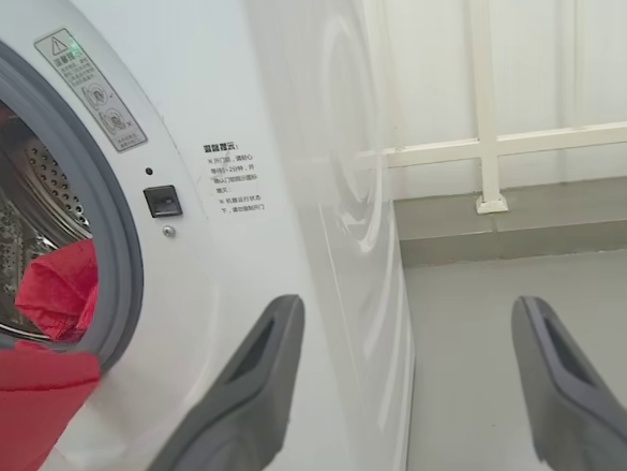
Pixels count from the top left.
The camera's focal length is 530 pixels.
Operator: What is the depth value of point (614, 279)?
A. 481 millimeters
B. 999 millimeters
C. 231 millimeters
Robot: B
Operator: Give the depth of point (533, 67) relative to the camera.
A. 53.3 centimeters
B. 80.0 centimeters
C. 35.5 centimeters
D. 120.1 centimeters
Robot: D
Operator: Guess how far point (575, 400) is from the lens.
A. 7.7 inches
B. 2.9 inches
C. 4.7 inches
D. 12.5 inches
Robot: B
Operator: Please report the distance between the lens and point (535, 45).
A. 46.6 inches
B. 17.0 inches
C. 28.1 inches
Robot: A
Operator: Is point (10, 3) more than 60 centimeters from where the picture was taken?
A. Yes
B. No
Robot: B
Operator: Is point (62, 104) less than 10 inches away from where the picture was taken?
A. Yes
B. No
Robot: B
